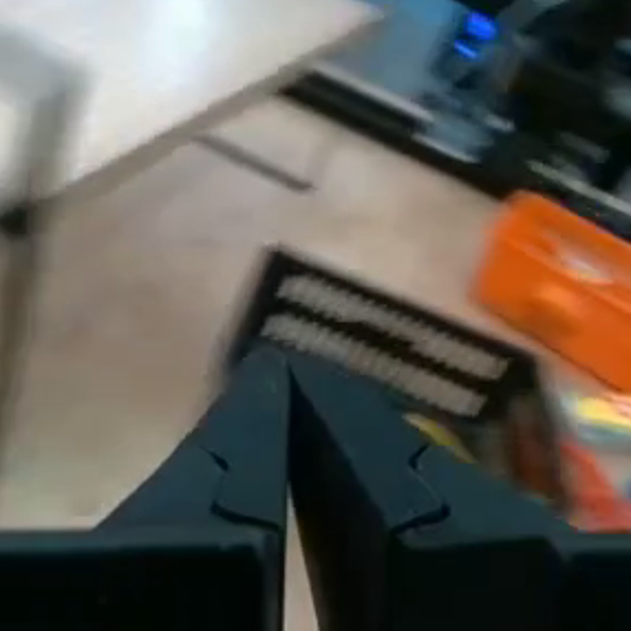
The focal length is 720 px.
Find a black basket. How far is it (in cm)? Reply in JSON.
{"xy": [455, 376], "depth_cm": 37.7}
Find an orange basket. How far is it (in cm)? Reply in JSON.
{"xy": [572, 285], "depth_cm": 45.6}
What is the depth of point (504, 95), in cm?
66.3
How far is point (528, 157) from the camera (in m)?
0.67
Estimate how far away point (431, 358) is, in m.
0.38
